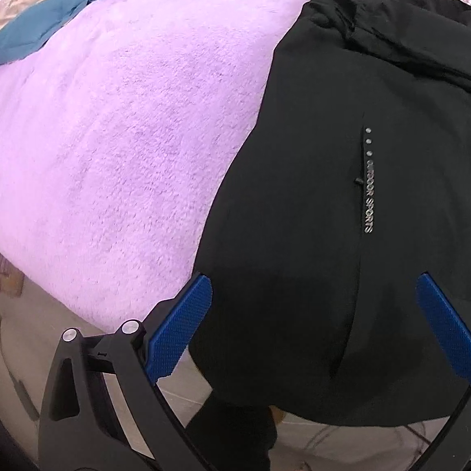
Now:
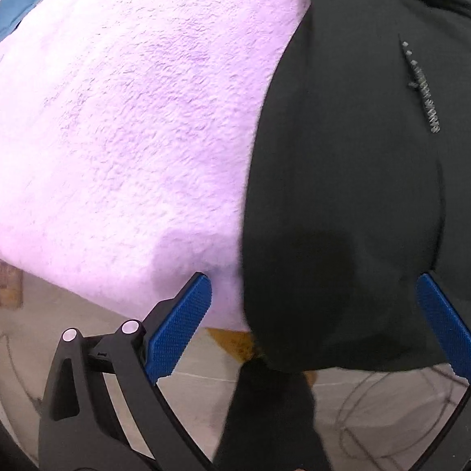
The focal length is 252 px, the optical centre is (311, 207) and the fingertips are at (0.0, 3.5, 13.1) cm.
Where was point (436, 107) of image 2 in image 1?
[375, 206]
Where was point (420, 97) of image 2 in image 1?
[363, 194]
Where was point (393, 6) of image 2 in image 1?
[369, 84]
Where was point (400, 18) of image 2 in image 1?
[372, 99]
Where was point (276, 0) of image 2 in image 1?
[248, 86]
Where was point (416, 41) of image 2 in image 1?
[383, 125]
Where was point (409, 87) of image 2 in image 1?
[355, 182]
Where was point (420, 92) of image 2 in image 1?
[364, 188]
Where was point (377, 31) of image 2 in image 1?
[339, 118]
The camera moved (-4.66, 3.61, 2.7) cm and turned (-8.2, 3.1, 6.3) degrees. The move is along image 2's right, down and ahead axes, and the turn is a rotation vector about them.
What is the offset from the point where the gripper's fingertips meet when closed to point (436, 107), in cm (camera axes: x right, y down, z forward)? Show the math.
Match in image 1: (375, 206)
Lens distortion: too large to triangulate
Depth ≈ 13.6 cm
Right of the camera ≈ 7.8 cm
Down from the camera ≈ -6.3 cm
From the fingertips = (right, down, depth) − fingertips = (7.8, -6.3, 13.6) − (0.0, 3.5, 13.1) = (7.8, -9.8, 0.5) cm
Would the fingertips close on that exact spot? no
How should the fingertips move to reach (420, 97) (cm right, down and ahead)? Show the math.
Match in image 1: (363, 194)
Lens distortion: too large to triangulate
Depth ≈ 13.8 cm
Right of the camera ≈ 6.9 cm
Down from the camera ≈ -7.0 cm
From the fingertips = (right, down, depth) − fingertips = (6.9, -7.0, 13.8) − (0.0, 3.5, 13.1) = (6.9, -10.5, 0.7) cm
Would the fingertips close on that exact spot? no
